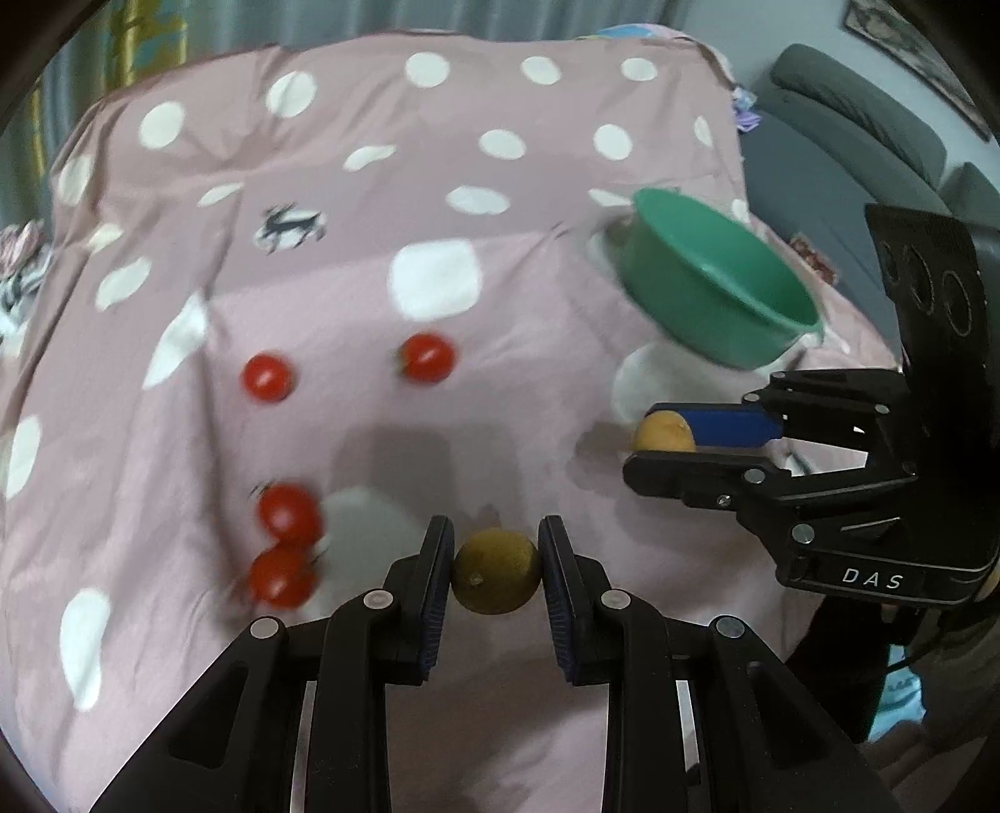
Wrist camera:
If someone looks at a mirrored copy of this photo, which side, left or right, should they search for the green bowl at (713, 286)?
left
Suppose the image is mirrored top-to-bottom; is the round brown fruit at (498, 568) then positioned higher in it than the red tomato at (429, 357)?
yes
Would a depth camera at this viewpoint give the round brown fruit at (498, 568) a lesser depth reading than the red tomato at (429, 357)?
yes
